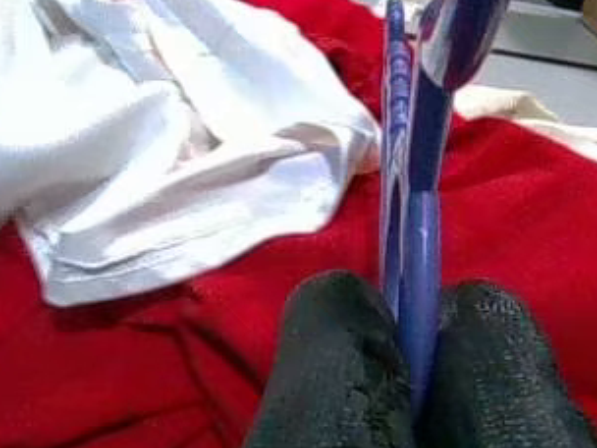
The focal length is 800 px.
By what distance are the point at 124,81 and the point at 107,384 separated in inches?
4.62

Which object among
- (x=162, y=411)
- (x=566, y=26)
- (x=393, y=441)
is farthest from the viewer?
(x=566, y=26)

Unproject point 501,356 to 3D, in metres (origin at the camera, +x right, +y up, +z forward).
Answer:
(0.019, -0.012, 0.072)

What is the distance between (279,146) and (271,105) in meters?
0.029

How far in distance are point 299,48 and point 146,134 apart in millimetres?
78

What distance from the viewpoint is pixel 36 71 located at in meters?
0.312

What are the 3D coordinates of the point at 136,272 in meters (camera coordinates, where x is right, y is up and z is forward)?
(-0.051, -0.016, 0.254)

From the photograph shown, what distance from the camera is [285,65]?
315mm

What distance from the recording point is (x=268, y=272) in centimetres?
26.1

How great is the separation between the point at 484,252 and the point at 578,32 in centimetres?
81.7

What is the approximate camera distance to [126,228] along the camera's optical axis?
258mm

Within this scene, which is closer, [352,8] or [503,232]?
[503,232]

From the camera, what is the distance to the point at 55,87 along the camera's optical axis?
0.306 m

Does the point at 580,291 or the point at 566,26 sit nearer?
the point at 580,291

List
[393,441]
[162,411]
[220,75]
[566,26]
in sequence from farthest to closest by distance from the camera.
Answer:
1. [566,26]
2. [220,75]
3. [162,411]
4. [393,441]

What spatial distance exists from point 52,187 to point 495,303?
8.81 inches

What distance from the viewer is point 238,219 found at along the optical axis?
0.270 meters

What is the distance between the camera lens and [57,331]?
26.6 centimetres

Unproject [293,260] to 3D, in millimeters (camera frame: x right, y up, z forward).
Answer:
(-2, -12, 262)

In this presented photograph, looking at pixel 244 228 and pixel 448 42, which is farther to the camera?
pixel 244 228

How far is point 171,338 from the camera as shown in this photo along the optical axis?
0.262m

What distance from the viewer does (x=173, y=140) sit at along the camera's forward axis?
285 mm

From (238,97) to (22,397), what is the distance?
0.441 feet
